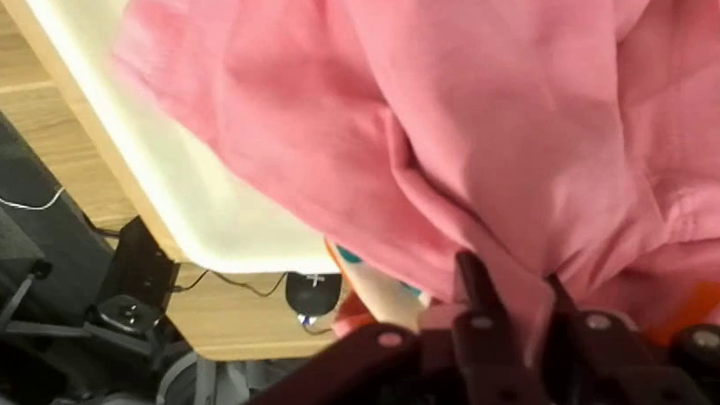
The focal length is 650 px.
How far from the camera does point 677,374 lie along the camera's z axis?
10.1cm

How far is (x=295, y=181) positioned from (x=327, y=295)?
31.95 inches

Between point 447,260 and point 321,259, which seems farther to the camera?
point 321,259

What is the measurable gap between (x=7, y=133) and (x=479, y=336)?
2.395 metres

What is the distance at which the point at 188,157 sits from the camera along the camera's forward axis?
0.561 metres

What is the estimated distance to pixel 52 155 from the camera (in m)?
1.042

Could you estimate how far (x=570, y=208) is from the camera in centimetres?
15.9

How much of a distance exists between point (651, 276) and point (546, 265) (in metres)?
0.033

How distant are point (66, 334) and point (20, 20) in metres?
2.821

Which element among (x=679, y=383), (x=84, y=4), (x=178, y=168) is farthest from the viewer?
(x=178, y=168)

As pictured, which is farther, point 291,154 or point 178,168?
point 178,168

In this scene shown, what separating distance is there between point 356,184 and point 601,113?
0.216ft

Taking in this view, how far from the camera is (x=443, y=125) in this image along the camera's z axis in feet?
0.529

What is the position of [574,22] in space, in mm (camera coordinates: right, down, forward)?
(56, -47, 168)

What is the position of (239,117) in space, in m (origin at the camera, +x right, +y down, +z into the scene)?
(-0.033, -0.023, 0.182)

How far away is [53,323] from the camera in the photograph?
320.3 cm

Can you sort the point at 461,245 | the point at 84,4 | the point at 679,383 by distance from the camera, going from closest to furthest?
the point at 679,383
the point at 461,245
the point at 84,4

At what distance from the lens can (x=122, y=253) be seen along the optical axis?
1.126 m

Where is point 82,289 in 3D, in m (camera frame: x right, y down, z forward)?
(-1.245, 0.393, 2.980)

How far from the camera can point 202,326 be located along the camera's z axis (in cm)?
143.5

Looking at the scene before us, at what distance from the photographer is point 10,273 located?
2.928 metres

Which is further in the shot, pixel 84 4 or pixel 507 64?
pixel 84 4

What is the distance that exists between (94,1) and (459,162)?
0.365m
